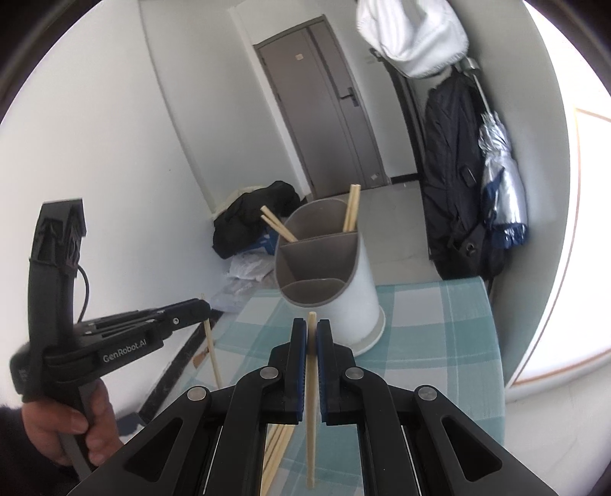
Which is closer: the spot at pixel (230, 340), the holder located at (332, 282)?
holder located at (332, 282)
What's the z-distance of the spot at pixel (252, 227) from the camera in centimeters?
119.6
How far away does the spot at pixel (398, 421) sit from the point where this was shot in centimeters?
4.9
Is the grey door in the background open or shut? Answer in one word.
Shut
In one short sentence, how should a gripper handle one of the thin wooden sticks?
Pinch it gently around the middle and keep it steady so it doesn't slip or snap.
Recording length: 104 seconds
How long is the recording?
104 seconds
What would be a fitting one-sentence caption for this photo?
A black gripper holds a wooden chopstick over a checked tablecloth near a utensil holder.
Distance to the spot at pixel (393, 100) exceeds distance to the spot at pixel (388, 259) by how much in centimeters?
56.5
